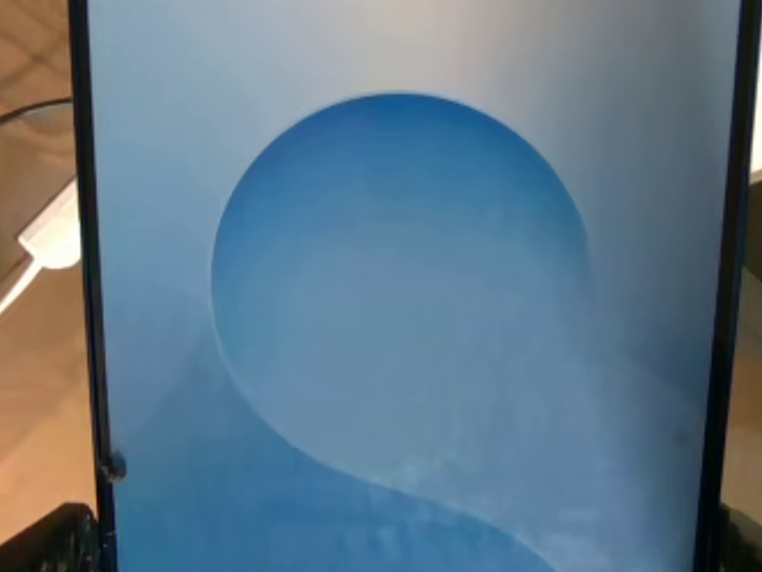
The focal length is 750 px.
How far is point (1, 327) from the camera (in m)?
0.616
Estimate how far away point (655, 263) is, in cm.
8.4
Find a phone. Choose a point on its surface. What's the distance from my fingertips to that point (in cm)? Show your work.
Where the fingertips would meet: at (401, 547), depth ≈ 9.5 cm
Phone: at (416, 60), depth ≈ 8.2 cm
Ahead = object depth - fingertip depth = 8.2 - 9.5 = -1.3 cm
Right of the fingertips ≈ 0.2 cm
Down from the fingertips ≈ -5.8 cm
Straight-line distance = √(ahead² + right² + down²) = √((-1.3)² + 0.2² + (-5.8)²) = 5.9 cm
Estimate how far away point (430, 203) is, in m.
0.085
